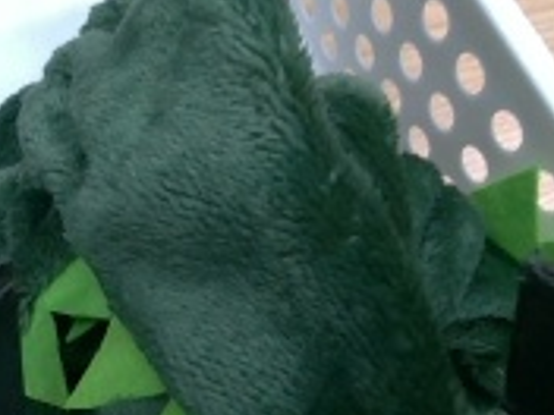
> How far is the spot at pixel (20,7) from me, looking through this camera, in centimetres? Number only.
20.6
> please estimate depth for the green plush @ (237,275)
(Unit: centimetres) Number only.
8.2
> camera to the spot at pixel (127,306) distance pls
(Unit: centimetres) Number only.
8.8
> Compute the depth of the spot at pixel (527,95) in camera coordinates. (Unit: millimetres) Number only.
133
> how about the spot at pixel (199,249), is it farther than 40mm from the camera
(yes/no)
Yes.
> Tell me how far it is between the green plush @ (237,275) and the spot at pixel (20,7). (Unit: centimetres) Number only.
16.0
